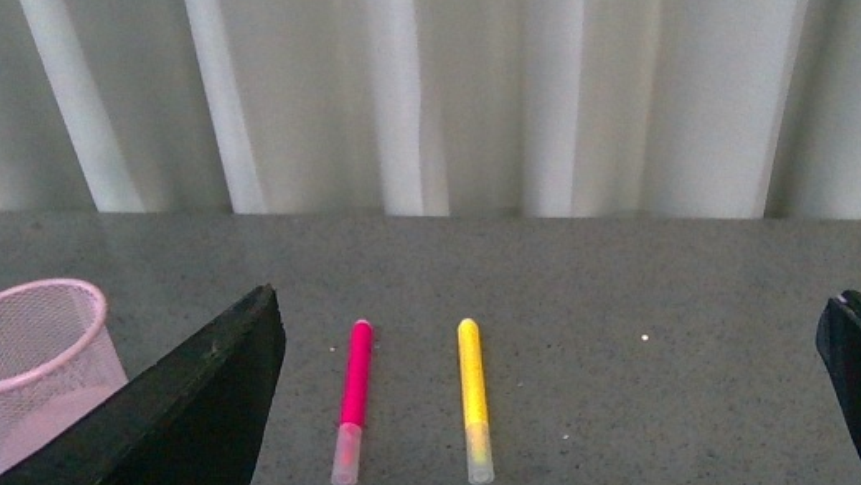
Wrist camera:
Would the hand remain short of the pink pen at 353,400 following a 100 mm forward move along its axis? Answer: Yes.
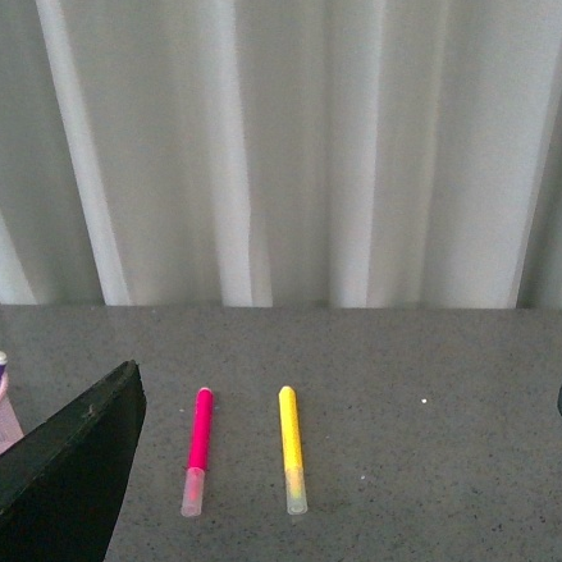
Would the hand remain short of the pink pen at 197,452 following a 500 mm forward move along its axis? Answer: No.
